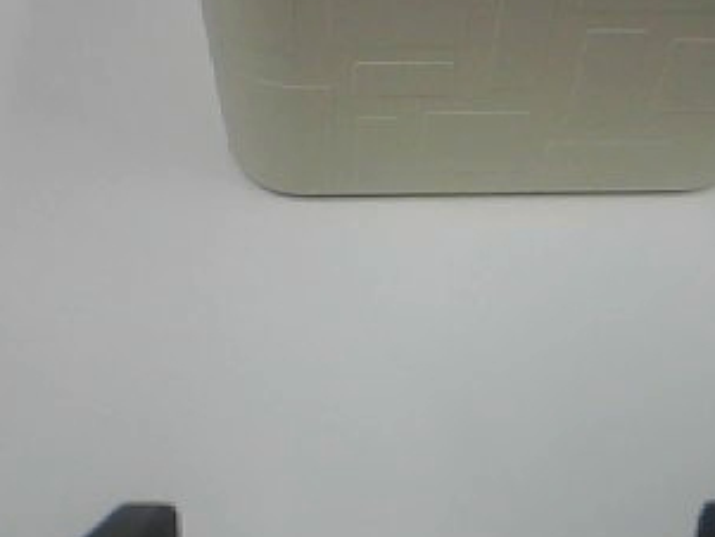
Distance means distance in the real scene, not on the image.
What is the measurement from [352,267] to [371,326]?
0.088 ft

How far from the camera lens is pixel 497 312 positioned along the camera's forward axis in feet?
1.315

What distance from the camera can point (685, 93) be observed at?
15.23 inches

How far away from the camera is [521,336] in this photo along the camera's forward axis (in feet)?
1.293

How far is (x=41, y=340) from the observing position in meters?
0.391

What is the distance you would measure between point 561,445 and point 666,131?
0.116m

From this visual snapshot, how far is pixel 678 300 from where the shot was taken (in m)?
0.406

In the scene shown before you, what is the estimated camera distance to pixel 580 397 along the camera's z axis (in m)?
0.378

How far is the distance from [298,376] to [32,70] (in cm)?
18.1

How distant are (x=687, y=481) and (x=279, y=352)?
0.136m

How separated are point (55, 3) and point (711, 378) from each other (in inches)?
12.04

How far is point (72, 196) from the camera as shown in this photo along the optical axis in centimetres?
43.3

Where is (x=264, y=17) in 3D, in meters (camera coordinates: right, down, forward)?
(-0.028, -0.075, 0.361)

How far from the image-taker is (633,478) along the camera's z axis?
359 mm

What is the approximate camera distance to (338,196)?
0.434 meters

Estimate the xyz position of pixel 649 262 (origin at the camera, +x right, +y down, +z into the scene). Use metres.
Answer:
(0.104, -0.002, 0.417)

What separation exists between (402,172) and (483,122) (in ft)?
0.121

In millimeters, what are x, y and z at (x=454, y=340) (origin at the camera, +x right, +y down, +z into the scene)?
(32, 24, 393)
